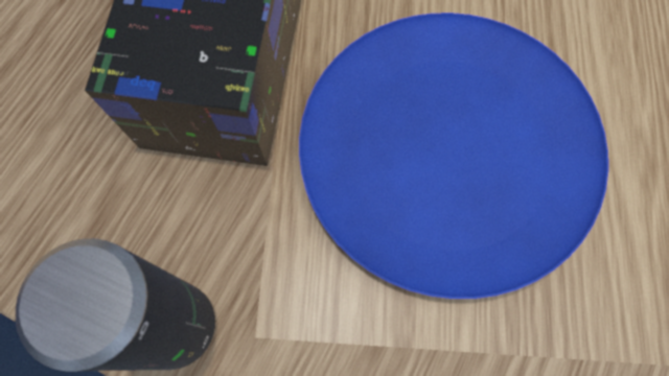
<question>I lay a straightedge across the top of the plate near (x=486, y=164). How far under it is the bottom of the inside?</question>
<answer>13 mm</answer>
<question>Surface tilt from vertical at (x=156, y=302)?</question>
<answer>0 degrees</answer>
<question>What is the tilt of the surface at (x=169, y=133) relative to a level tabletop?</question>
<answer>90 degrees</answer>
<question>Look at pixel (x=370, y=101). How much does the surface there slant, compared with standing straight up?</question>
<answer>90 degrees</answer>
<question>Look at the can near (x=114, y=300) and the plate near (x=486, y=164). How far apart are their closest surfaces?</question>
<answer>84 mm</answer>
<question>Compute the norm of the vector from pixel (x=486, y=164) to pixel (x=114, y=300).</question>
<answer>251 mm</answer>
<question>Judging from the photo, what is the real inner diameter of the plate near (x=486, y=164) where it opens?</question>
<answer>200 mm</answer>
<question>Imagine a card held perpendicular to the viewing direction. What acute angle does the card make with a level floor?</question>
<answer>18 degrees</answer>
